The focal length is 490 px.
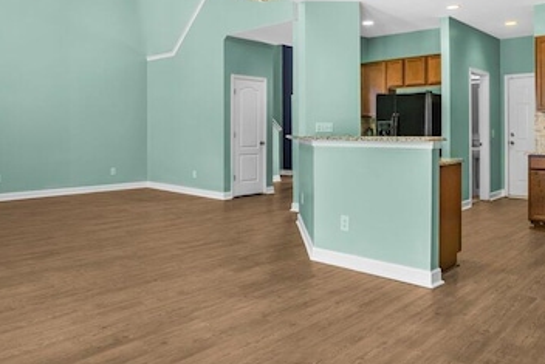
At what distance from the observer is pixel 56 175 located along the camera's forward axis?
8.39 meters

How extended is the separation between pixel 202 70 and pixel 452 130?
413 centimetres

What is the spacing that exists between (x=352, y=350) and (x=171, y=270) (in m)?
1.94

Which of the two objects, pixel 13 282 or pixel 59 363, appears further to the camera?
pixel 13 282

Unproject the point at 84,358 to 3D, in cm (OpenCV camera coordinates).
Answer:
(-94, 87, 258)

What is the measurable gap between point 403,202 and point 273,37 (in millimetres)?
4900

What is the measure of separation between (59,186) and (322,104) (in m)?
4.97

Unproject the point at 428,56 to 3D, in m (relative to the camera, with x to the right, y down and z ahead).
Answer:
(2.40, -1.94, 7.34)

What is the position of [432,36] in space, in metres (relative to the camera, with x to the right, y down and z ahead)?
(2.47, -2.25, 7.30)

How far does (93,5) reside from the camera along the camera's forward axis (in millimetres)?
8351

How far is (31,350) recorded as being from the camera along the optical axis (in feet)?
8.77

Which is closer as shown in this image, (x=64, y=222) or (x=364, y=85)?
(x=64, y=222)

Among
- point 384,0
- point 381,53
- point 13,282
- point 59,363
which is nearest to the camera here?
point 59,363

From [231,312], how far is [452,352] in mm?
1316

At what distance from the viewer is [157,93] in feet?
30.2

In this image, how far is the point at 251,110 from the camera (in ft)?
27.5

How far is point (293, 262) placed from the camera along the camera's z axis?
4.29 m

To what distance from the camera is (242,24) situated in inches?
286

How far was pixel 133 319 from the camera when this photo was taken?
3.07 meters

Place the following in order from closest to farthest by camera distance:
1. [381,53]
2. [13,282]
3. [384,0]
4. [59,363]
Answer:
[59,363], [13,282], [384,0], [381,53]

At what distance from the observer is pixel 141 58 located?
9241 millimetres

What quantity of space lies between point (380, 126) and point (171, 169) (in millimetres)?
4194

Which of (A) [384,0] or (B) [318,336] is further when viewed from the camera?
(A) [384,0]
